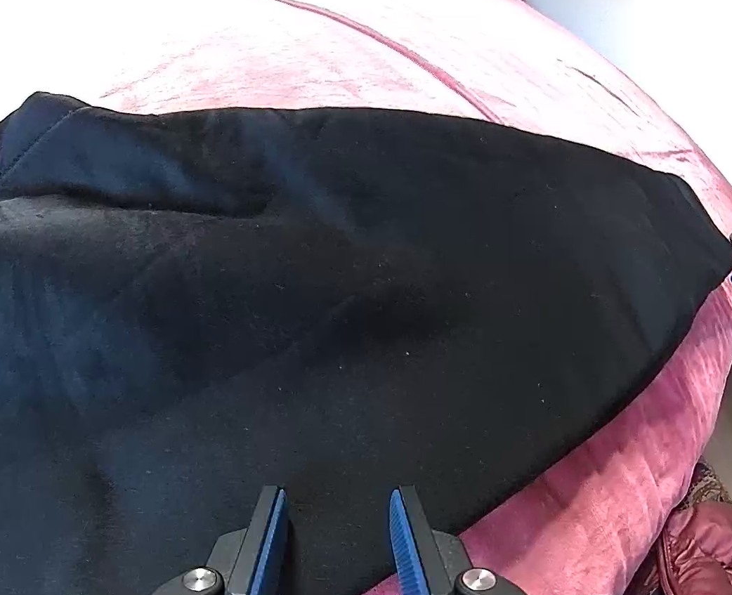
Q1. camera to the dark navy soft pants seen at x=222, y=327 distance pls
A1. Approximately 14.4 cm.

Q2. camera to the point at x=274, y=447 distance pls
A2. Approximately 12.9 cm.

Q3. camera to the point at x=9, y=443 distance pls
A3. Approximately 10.5 cm.

